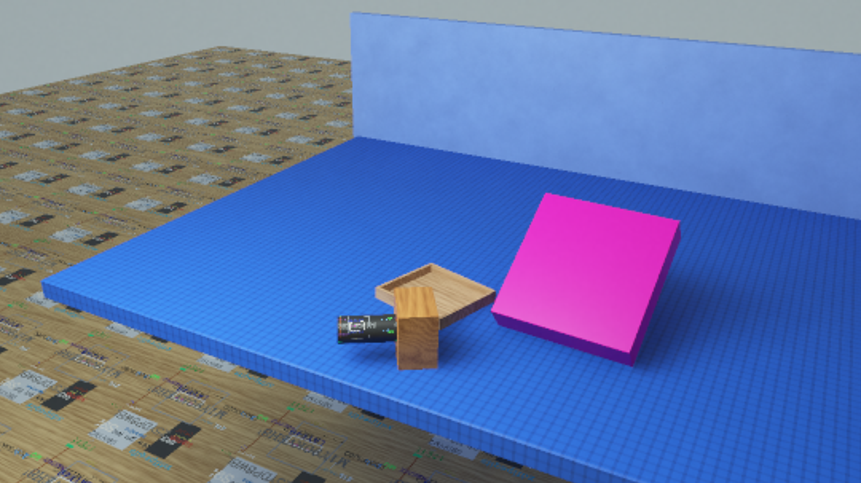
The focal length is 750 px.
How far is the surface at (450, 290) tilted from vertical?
89°
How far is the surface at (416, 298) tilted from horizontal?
0°
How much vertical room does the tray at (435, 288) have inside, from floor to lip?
1.2 cm
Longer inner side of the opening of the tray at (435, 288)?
11.2 cm
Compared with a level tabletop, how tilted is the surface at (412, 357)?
90°
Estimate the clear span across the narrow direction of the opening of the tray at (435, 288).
10.0 cm
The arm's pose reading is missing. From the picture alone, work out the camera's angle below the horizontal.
24°
